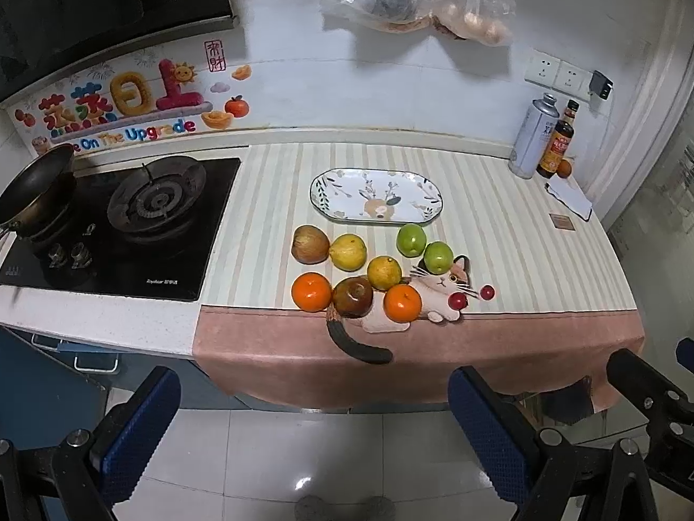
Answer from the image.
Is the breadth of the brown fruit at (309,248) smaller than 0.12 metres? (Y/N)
Y
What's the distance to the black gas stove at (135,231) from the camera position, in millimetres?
Approximately 606 millimetres
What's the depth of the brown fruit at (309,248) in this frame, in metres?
Approximately 0.558 metres
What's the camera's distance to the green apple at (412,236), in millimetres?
Approximately 565 millimetres
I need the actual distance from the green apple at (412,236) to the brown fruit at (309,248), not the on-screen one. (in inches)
Approximately 7.3 inches
